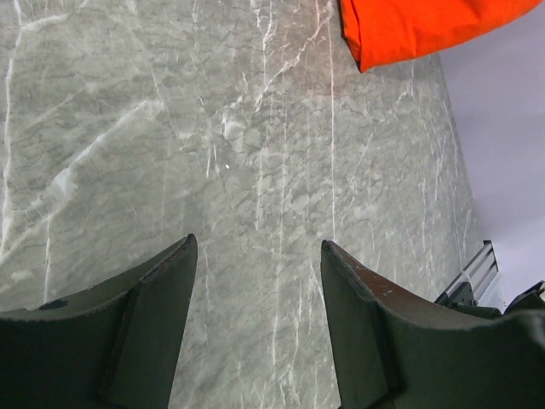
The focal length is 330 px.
How far must I translate sideways so my jaws align with the orange cloth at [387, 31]?
A. 150 mm right
B. 150 mm left
Answer: A
Moving forward 570 mm along where it's aimed, does the hand stay short of the orange cloth?
A. No
B. Yes
Answer: A
